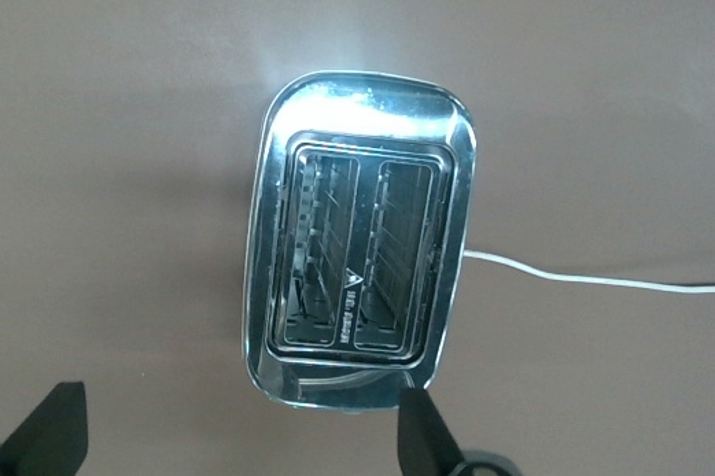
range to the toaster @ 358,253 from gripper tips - 9 inches.
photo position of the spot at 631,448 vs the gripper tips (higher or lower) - Lower.
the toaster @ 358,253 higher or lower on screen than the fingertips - Higher.
